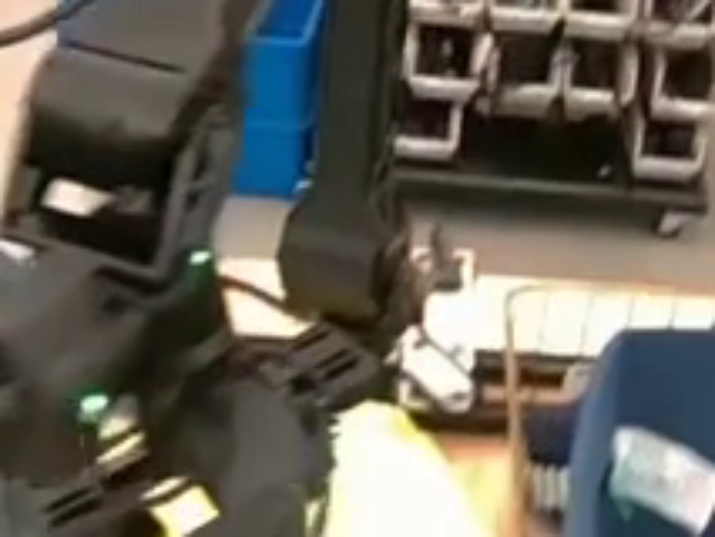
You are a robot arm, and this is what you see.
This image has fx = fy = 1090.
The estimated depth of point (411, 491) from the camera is 0.656 m.
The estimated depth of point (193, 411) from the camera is 0.485 m.
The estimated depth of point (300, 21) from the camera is 2.575 m.
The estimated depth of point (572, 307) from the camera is 0.863 m.
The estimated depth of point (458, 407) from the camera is 0.756 m.
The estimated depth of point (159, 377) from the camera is 0.460 m.
